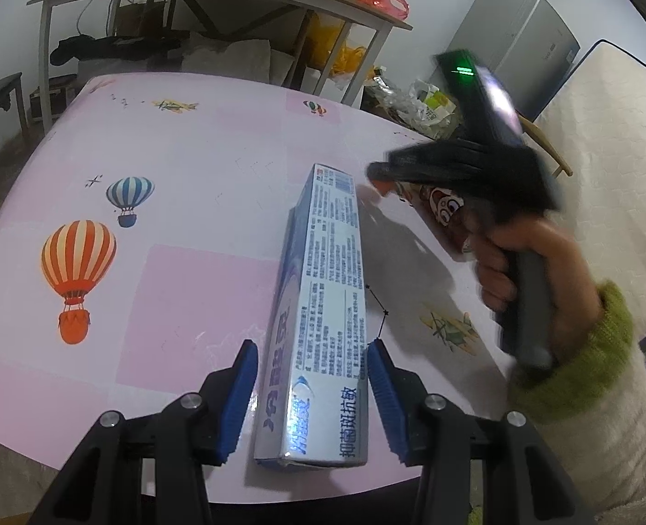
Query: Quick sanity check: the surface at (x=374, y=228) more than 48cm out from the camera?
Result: No
